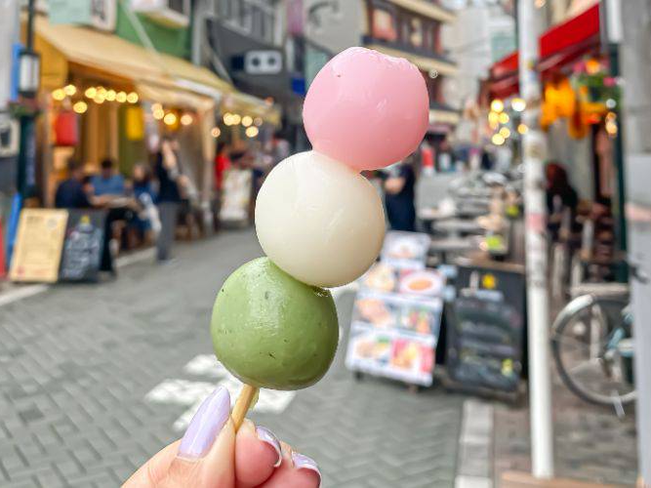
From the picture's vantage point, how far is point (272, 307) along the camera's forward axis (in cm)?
138

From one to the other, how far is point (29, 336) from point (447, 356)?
4415 millimetres

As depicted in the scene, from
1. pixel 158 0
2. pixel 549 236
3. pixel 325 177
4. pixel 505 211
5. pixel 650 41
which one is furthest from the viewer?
pixel 158 0

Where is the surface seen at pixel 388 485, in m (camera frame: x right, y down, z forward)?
(0.41, 1.54, 4.17)

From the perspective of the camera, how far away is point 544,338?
3884mm

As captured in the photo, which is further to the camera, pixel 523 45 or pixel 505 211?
pixel 505 211

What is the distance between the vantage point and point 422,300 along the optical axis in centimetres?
590

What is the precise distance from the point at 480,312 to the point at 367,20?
18.4 ft

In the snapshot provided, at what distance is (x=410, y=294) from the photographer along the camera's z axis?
596cm

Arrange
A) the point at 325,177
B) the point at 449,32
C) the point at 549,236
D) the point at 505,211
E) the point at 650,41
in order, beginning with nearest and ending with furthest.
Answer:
the point at 325,177
the point at 650,41
the point at 505,211
the point at 549,236
the point at 449,32

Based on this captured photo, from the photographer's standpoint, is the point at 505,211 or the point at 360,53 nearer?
the point at 360,53

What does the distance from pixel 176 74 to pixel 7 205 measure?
655 cm

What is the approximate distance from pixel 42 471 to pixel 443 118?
646 inches

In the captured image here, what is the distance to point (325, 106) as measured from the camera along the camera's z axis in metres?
1.36

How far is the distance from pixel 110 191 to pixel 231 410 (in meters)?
12.1

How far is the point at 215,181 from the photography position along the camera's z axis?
56.0 ft

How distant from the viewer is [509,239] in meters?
8.22

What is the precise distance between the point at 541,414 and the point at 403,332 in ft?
6.76

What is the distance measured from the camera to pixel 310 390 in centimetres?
583

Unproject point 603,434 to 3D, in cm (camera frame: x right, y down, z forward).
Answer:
(211, 145, 496)

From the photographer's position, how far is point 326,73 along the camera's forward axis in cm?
138

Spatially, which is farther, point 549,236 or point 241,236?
point 241,236

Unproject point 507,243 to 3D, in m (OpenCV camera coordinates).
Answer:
(2.03, -0.01, 7.31)
